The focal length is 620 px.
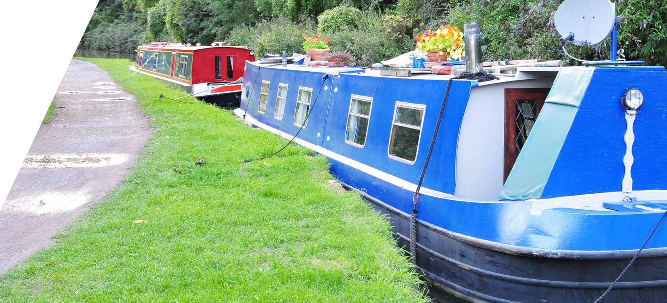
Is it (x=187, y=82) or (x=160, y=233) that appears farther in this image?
(x=187, y=82)

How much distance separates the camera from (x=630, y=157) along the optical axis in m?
4.85

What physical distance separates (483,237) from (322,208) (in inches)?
64.3

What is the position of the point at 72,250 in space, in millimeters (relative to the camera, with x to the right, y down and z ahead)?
(-2109, 802, 5043)

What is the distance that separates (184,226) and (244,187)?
139 cm

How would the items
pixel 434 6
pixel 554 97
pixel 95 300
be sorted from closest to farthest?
pixel 95 300 < pixel 554 97 < pixel 434 6

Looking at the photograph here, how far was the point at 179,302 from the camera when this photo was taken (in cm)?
386

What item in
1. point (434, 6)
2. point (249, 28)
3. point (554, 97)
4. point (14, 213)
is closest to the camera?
point (554, 97)

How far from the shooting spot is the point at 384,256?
4.77 m

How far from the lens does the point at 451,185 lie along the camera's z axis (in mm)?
5594

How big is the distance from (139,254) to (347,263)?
163cm

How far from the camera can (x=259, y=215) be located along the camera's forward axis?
575 centimetres

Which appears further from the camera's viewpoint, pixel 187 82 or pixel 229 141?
pixel 187 82

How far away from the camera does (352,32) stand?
17952 mm

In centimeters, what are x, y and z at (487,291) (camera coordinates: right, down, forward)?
(127, 117, 514)

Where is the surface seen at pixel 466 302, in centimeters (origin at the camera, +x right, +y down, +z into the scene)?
(117, 133, 545)

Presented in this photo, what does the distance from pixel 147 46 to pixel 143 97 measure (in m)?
8.32

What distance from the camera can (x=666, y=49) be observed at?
11856mm

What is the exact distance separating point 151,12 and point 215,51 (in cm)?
2457

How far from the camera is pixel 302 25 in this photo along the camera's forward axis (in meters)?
23.4

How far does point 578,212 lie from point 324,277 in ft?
6.37

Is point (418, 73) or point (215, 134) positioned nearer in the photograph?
point (418, 73)

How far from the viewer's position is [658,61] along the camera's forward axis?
12.4 m
